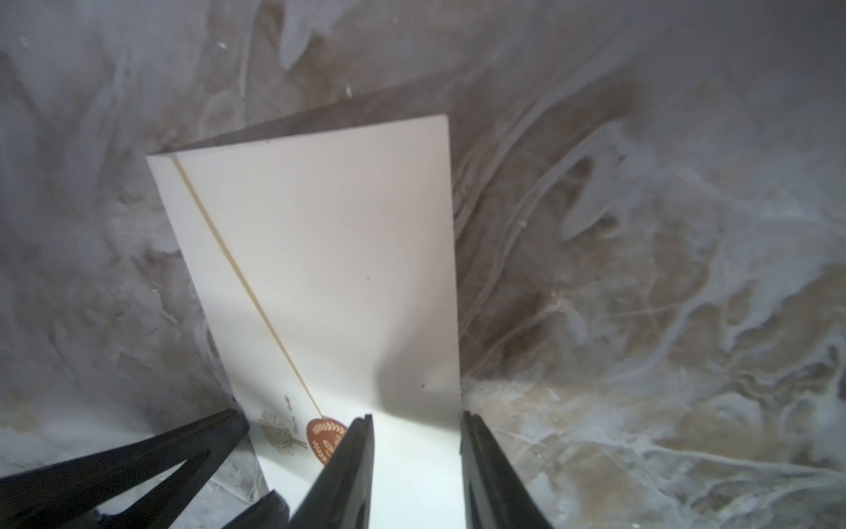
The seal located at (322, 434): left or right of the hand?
Left, no doubt.

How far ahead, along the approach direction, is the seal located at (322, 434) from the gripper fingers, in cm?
2.2 cm more.

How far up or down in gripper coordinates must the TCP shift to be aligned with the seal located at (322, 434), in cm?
Shift 3.4 cm down.

